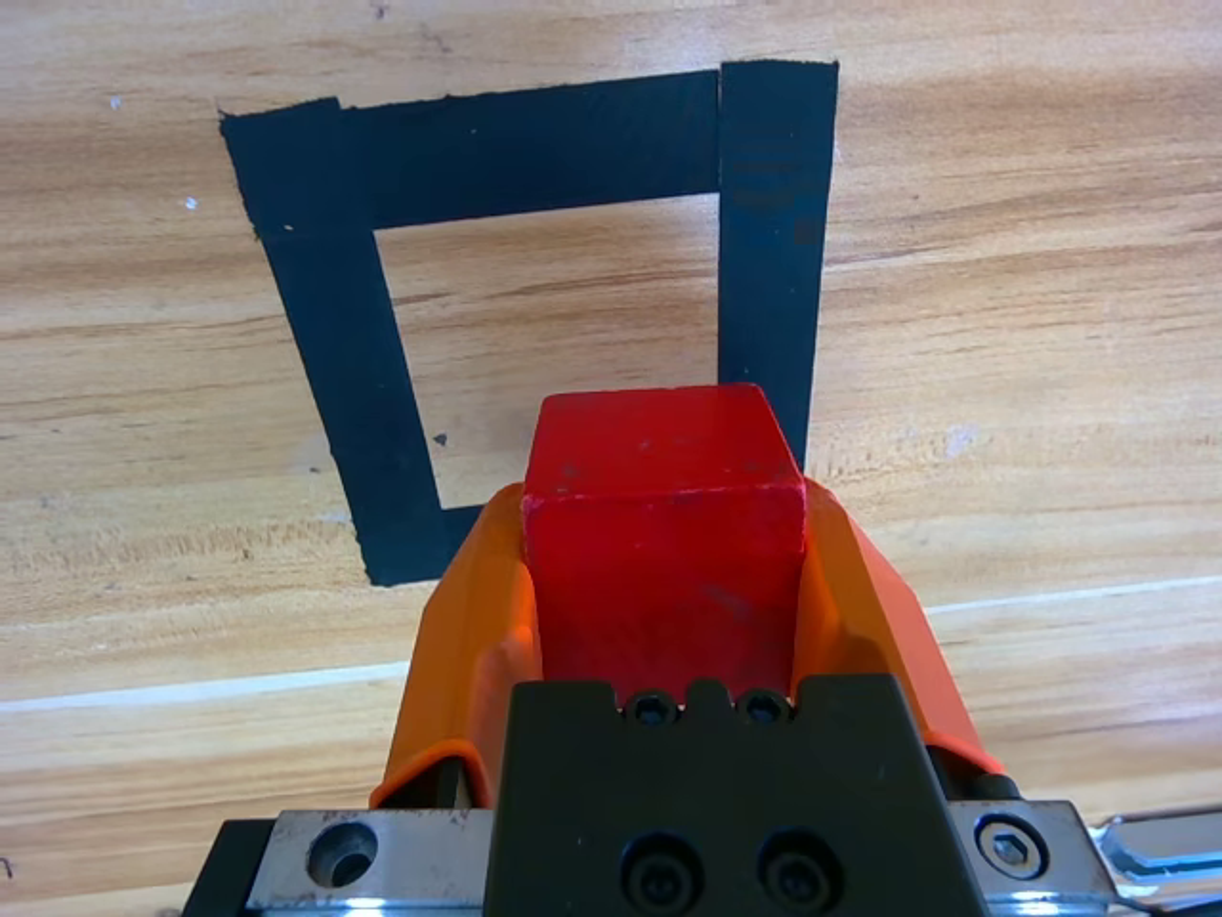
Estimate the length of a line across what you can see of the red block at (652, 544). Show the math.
Actual size: about 3.9 cm
Opposite edges: (527, 551), (802, 536)
Apparent size = sqrt((802 - 527)^2 + (551 - 536)^2) = 275 px
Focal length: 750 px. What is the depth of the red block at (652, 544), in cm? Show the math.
Distance = focal length * actual size / apparent size = 750 * 3.9 / 275 = 10.6 cm
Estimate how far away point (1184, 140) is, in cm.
13.4
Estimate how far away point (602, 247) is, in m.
0.138
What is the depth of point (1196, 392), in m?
0.165
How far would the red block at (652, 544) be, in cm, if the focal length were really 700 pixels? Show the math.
Distance = focal length * actual size / apparent size = 700 * 3.9 / 275 = 9.9 cm
